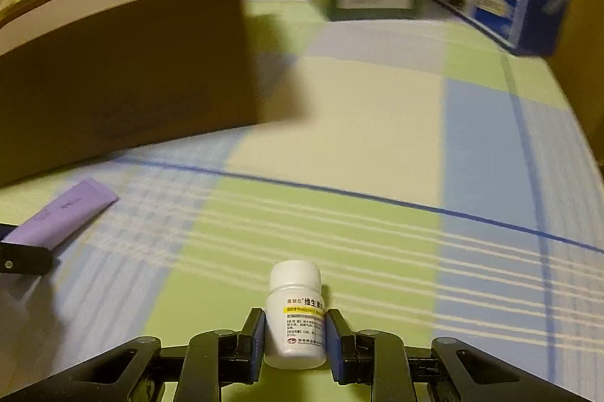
distance from camera to the brown box at (x=132, y=73) (inches)? A rough figure will do. Answer in a sentence.
=> The camera is separated from the brown box at (x=132, y=73) by 8 inches.
In the real world, how wide is the small white pill bottle at (x=294, y=342) (inches)? A rough figure will do. Answer in a sentence.
=> The width across the small white pill bottle at (x=294, y=342) works out to 1 inch.
How far back from the lens is the small white pill bottle at (x=294, y=342) (inches)? A rough figure will do. Answer in a sentence.
=> The small white pill bottle at (x=294, y=342) lies at roughly 5 inches from the camera.
